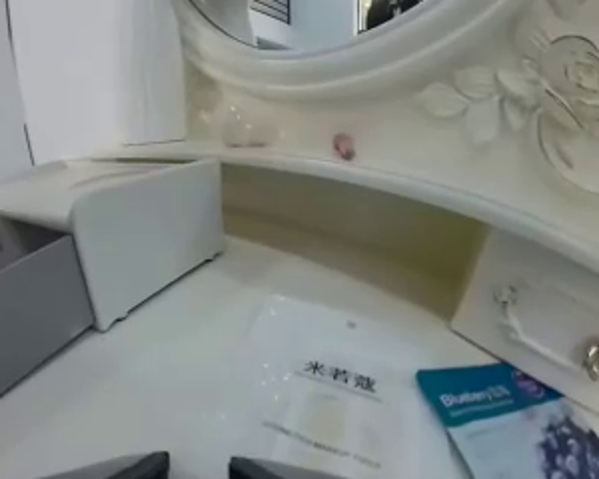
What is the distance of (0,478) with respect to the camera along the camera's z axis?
5.5 cm

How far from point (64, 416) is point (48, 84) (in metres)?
0.88

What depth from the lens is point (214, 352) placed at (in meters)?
0.15

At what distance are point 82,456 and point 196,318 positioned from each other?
0.11 m

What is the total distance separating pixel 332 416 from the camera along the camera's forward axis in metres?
0.12

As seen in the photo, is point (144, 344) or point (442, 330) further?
point (442, 330)

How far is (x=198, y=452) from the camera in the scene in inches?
3.72

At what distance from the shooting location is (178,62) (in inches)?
12.86

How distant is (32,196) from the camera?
18.5 centimetres

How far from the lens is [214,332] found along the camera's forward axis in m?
0.17

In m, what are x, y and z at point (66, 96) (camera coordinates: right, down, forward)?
(-0.505, -0.371, 0.563)

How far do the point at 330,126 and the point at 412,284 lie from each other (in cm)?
17.2

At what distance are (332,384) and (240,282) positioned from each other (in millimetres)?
112

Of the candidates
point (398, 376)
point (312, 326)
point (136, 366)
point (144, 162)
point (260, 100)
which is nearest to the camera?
point (136, 366)

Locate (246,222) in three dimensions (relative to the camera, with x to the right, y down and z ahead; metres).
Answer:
(-0.062, -0.021, 0.363)

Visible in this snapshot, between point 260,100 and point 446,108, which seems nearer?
point 446,108

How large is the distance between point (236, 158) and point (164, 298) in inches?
5.06

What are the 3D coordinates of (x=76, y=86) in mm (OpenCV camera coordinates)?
(-442, -361, 525)

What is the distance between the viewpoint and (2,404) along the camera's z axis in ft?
0.28

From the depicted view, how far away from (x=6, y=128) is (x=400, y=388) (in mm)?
1244

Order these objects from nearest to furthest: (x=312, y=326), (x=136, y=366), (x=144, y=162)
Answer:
(x=136, y=366) < (x=312, y=326) < (x=144, y=162)

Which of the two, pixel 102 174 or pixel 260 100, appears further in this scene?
pixel 260 100

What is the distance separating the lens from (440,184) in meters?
0.18
